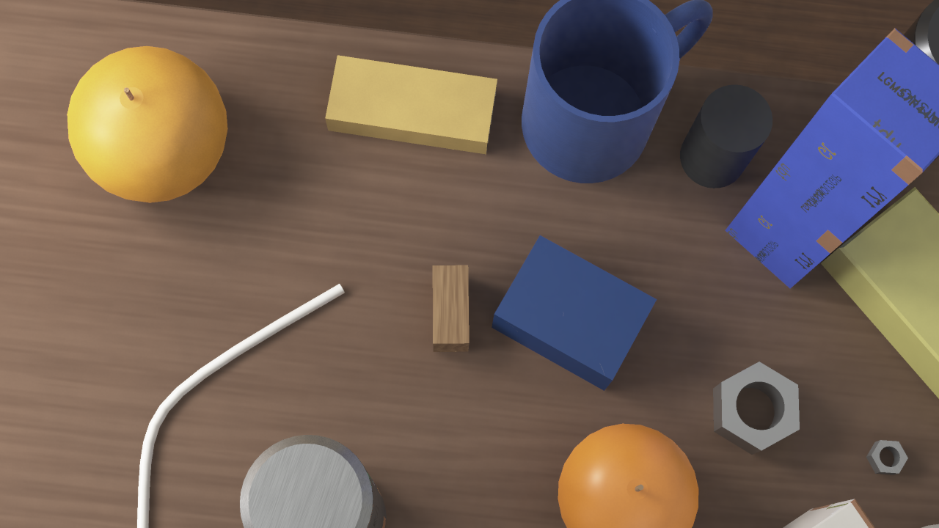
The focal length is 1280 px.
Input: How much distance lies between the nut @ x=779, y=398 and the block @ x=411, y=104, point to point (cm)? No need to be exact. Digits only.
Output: 24
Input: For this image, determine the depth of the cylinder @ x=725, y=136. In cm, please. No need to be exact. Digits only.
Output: 63
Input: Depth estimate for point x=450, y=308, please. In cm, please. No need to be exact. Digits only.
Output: 64
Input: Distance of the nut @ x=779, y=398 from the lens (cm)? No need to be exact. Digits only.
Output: 64
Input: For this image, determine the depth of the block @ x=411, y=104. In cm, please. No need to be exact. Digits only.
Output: 67
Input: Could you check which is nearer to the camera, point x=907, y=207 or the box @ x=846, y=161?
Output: box @ x=846, y=161
